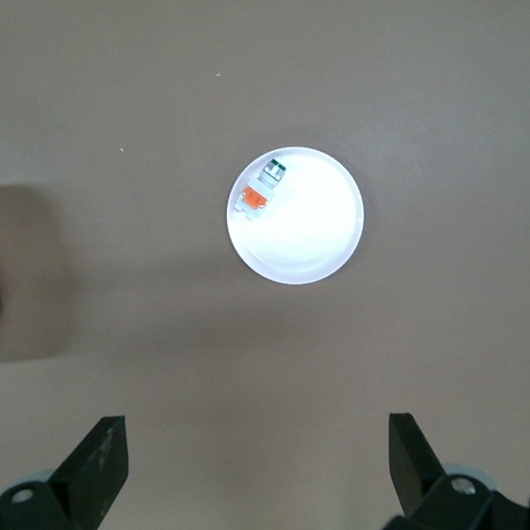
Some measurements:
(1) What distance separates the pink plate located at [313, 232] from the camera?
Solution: 61.6 cm
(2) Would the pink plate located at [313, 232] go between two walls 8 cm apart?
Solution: no
